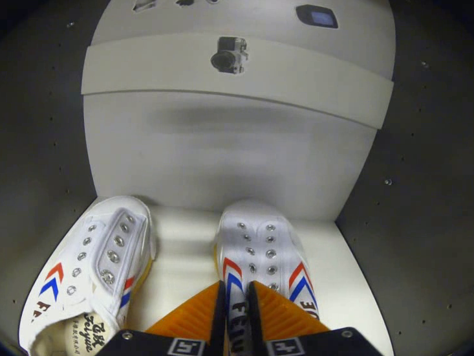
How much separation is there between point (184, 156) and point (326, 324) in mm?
247

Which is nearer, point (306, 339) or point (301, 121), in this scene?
point (306, 339)

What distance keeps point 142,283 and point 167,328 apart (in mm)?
106

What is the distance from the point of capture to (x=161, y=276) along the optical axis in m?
0.170

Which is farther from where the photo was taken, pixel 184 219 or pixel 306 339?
pixel 184 219

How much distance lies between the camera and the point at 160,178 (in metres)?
0.248

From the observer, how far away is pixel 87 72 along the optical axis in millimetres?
170

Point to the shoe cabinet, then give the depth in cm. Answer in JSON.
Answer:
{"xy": [235, 151], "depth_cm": 23.2}

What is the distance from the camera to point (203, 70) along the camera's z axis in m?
0.186

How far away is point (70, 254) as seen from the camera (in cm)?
11.6

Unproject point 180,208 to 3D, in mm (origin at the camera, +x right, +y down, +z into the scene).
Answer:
(-75, 46, 271)

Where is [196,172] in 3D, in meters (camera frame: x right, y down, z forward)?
(-0.047, -0.008, 0.245)

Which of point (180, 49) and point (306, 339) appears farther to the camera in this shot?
point (180, 49)

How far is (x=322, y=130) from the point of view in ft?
0.709

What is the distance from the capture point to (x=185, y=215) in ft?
0.857

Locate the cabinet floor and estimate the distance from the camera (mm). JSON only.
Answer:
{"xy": [183, 262], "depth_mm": 192}

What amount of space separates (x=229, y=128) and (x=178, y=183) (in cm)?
9.8

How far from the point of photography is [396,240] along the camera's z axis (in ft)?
0.501

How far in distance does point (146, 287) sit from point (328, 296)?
176mm
